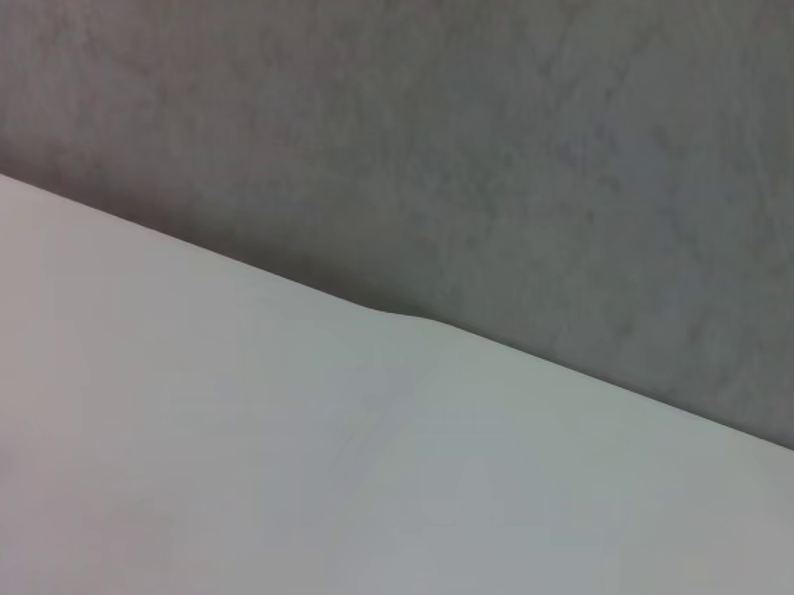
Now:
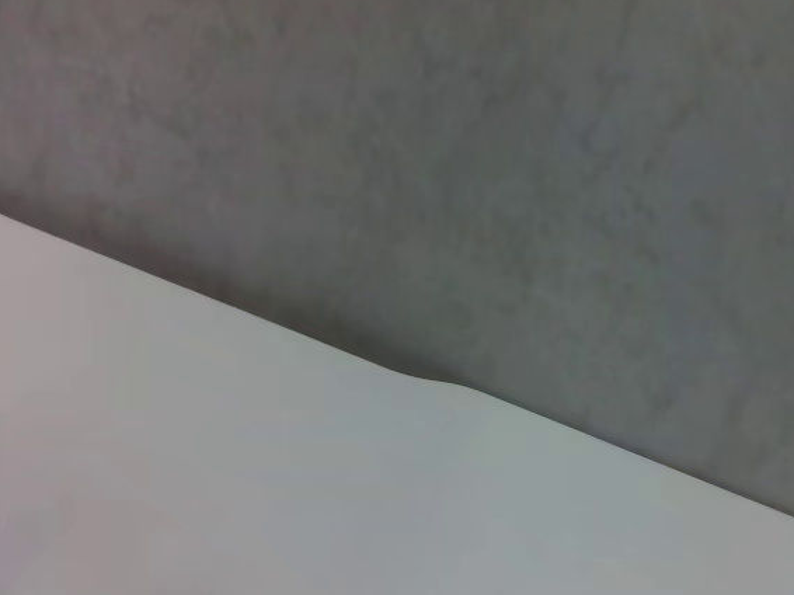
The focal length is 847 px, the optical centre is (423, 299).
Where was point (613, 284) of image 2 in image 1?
[577, 213]
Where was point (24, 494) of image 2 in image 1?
out of view
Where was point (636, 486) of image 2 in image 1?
[600, 409]
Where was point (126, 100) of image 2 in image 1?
[84, 39]
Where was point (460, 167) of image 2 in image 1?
[424, 100]
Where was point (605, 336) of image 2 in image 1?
[569, 265]
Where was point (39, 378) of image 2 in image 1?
[6, 311]
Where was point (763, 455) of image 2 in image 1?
[723, 377]
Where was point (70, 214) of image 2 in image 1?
[32, 157]
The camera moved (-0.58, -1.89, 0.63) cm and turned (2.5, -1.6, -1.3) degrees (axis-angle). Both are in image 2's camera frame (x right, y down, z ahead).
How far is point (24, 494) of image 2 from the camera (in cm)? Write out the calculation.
Match in image 1: out of view, so can't triangulate
Depth by eye ≈ 34.5 cm
